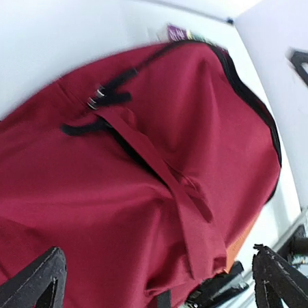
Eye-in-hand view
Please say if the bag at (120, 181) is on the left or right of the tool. left
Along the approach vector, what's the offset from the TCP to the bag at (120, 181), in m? 0.086 metres
